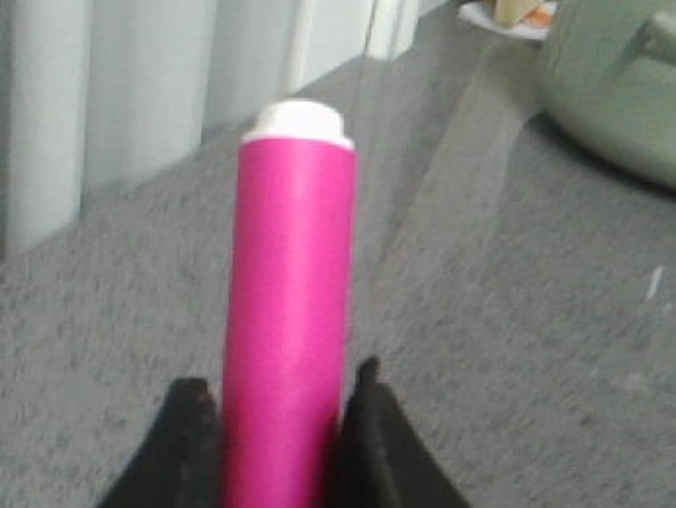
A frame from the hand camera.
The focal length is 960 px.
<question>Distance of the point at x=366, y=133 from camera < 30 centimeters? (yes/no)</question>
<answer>No</answer>
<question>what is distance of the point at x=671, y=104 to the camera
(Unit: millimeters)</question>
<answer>The camera is 595 millimeters from the point at x=671, y=104.</answer>
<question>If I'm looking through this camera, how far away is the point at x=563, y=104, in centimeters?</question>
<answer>Close to 66.0 centimeters.</answer>
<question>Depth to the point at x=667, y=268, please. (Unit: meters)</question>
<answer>It's roughly 0.558 meters from the lens.</answer>
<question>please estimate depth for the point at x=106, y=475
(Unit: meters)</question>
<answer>The camera is 0.358 meters from the point at x=106, y=475.</answer>
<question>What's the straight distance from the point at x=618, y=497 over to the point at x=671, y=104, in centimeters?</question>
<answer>~28.6 centimeters</answer>
